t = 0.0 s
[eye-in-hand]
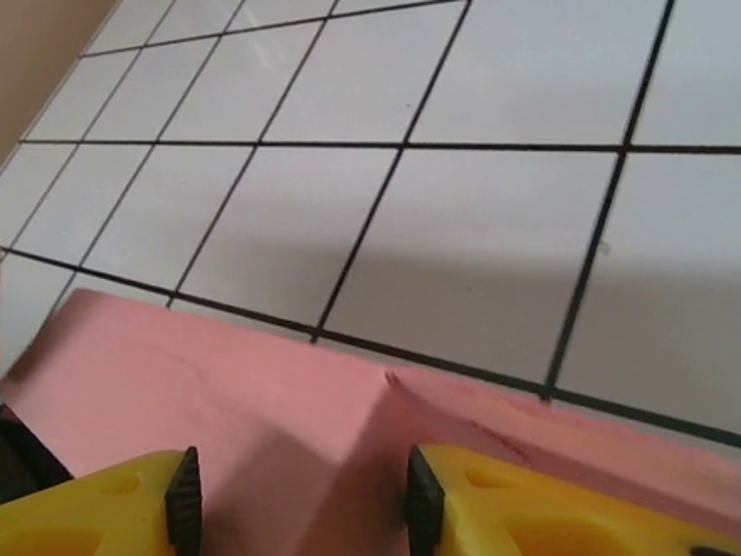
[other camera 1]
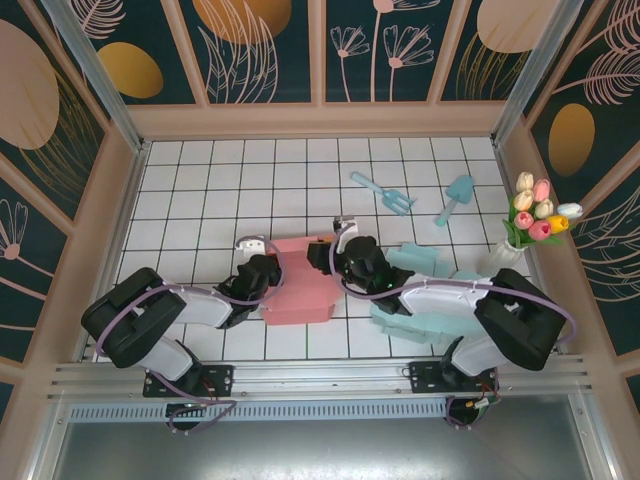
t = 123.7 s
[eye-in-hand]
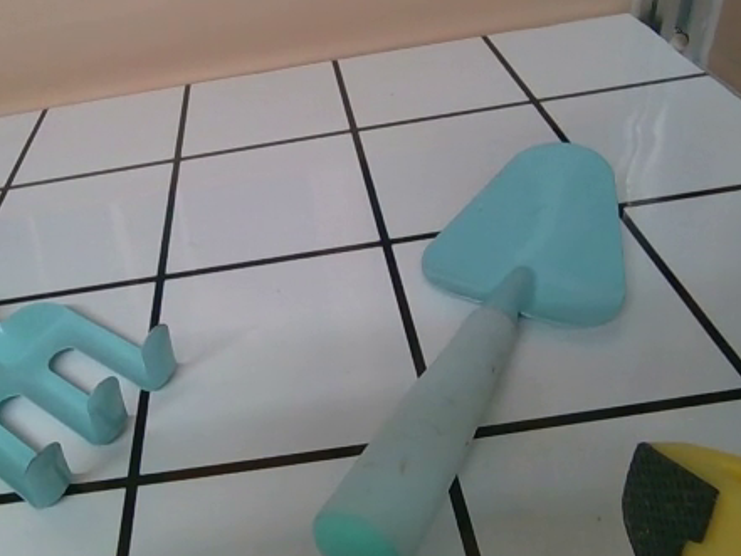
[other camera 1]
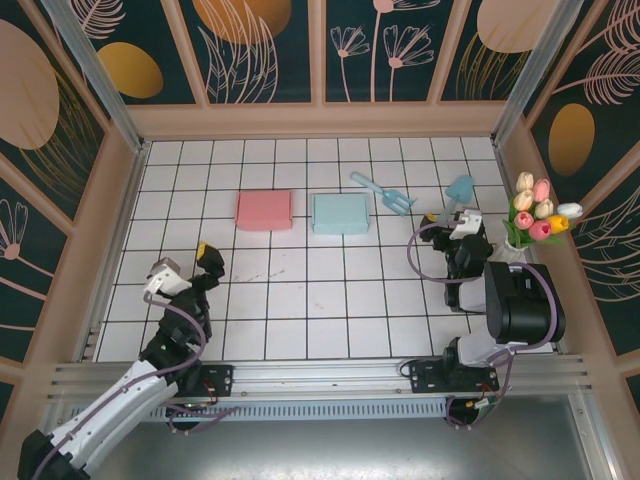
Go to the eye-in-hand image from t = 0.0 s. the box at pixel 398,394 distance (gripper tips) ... 1.9 centimeters
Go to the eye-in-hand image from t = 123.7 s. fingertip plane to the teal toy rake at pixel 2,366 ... 13.6 centimeters
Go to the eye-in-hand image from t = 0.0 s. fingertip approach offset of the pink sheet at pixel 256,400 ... 1.5 centimeters
